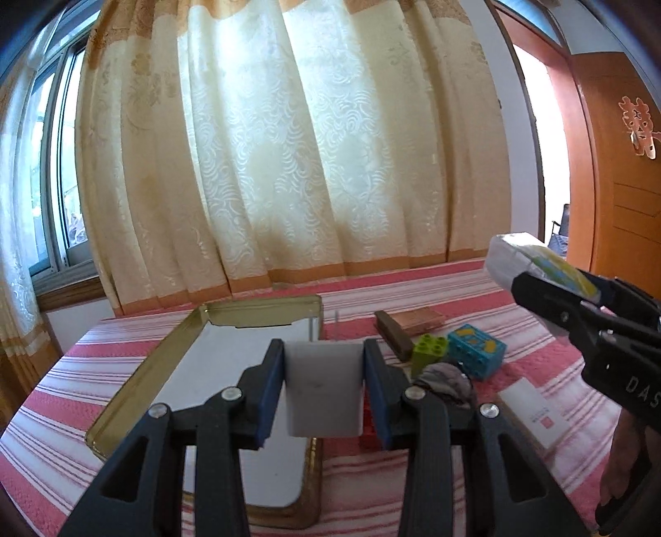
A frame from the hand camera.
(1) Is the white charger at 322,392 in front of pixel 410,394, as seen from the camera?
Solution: no
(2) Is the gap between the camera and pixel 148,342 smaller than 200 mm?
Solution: no
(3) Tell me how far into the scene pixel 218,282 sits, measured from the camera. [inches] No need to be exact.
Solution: 20 in or so.
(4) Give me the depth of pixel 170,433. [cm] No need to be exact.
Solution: About 6 cm from the camera.
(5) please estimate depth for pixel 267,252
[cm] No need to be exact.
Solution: Roughly 52 cm.
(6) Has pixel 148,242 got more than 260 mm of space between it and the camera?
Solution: yes
